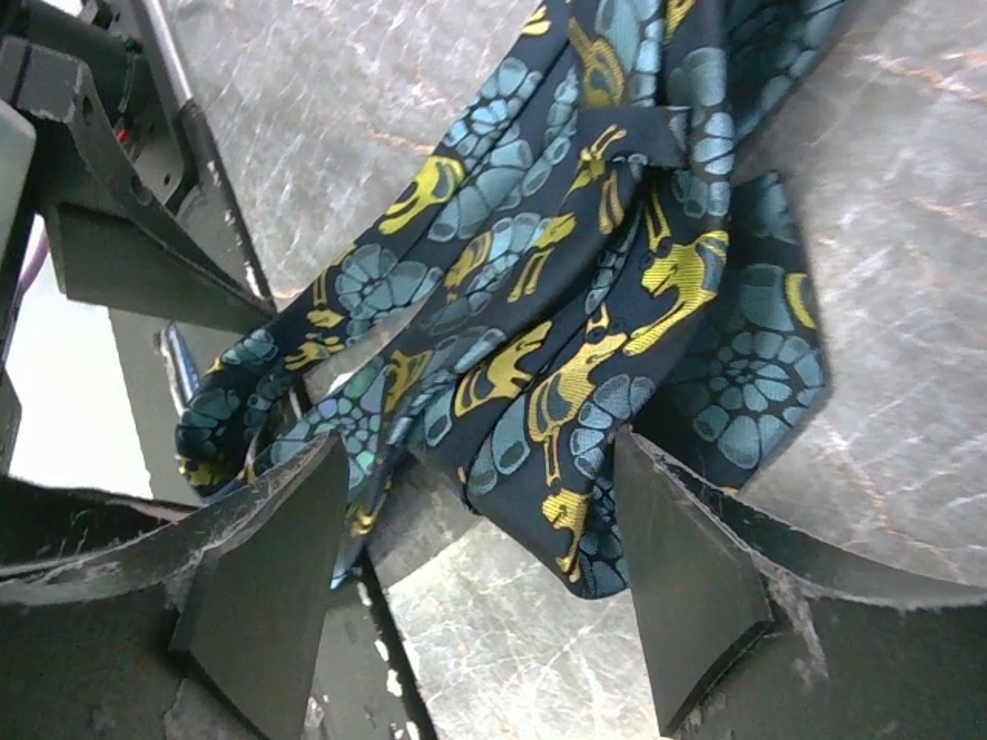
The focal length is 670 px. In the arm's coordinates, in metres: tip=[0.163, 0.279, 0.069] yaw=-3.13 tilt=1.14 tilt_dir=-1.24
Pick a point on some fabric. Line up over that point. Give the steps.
Fabric: at (605, 270)
Spot straight below the gripper: (528, 450)
Gap right in the image ≈ 0.016 m
Gap up in the image ≈ 0.048 m
Image right, in the arm's axes = (cos(yaw), sin(yaw)) = (cos(-3.13), sin(-3.13)) = (-1.000, -0.012)
Image up, in the arm's axes = (-sin(yaw), cos(yaw)) = (0.012, -1.000)
Move = gap right · image right + gap up · image up = 0.016 · (-1.000, -0.012) + 0.048 · (0.012, -1.000) = (-0.015, -0.048) m
Target = tip + move = (0.163, 0.279) + (-0.015, -0.048) = (0.148, 0.231) m
Length of the move = √((-0.015)² + (-0.048)²) = 0.050 m
Lined up before moving (within 0.02 m)? 0.050 ≥ 0.02, so no
